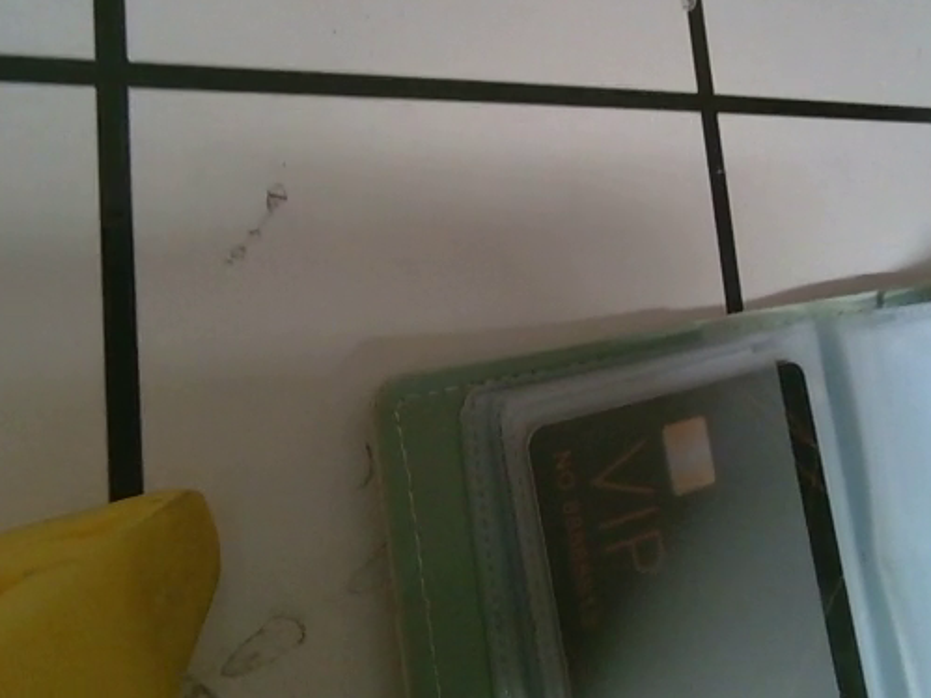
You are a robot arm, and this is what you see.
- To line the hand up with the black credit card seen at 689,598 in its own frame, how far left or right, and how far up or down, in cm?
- 1.8 cm right; 2.6 cm down
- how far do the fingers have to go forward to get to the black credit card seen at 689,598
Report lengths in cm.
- 1.1 cm
